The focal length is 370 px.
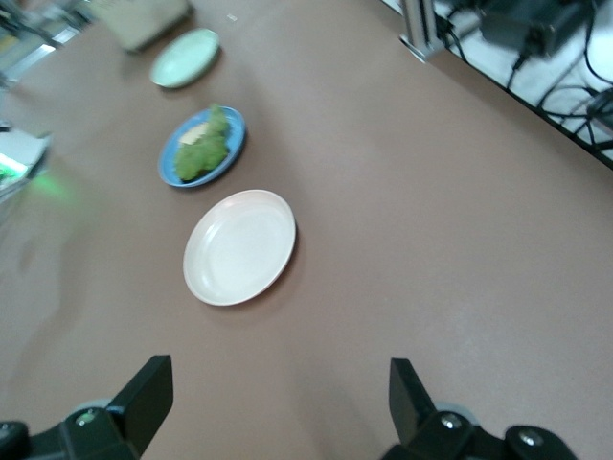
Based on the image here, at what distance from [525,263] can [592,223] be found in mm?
85

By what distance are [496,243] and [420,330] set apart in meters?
0.139

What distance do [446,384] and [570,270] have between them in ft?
0.602

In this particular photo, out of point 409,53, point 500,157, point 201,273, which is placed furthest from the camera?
point 409,53

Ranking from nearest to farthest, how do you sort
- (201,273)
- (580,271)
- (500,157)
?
(580,271) → (500,157) → (201,273)

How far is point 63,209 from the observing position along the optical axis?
878 mm

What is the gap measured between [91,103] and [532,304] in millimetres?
1228

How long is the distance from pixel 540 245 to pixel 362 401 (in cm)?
27.1

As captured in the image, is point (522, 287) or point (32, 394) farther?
point (32, 394)

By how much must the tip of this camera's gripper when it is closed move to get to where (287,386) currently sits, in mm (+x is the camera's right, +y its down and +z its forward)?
(-15, 134, 297)

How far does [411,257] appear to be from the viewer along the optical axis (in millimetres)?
479

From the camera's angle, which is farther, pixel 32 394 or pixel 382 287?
pixel 32 394

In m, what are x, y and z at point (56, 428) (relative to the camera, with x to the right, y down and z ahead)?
(-0.071, 0.055, 0.103)

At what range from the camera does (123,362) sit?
58.5 centimetres

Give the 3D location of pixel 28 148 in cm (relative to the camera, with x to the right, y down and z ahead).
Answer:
(-78.8, -23.5, 103.1)

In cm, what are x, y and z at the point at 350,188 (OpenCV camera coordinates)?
(6.4, -6.6, 57.1)

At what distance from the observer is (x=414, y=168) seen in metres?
0.544

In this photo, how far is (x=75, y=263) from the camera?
0.758 metres

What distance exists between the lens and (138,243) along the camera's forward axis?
70.6 centimetres

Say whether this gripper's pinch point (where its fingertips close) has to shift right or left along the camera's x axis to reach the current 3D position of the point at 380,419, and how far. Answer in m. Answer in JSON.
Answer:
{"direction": "right", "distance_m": 0.090}

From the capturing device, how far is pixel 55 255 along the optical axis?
2.627 feet

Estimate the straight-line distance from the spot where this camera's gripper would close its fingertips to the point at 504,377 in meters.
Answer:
0.315

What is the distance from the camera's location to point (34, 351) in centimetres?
67.9

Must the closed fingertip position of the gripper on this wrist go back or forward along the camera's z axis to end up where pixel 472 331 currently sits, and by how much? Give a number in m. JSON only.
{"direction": "forward", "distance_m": 0.246}

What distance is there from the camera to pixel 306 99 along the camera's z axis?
71.5 cm

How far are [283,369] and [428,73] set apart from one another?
524 millimetres

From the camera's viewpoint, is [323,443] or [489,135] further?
[489,135]
